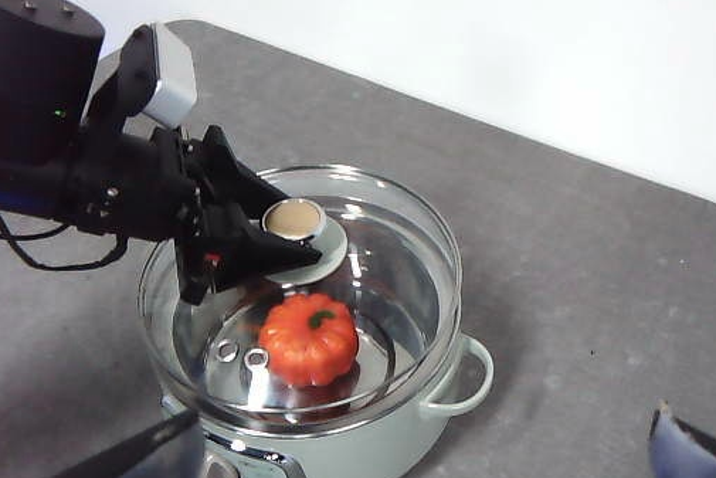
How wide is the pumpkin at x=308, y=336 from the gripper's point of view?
roughly 7.9 centimetres
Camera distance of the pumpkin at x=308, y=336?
The pumpkin at x=308, y=336 sits about 50.4 centimetres away.
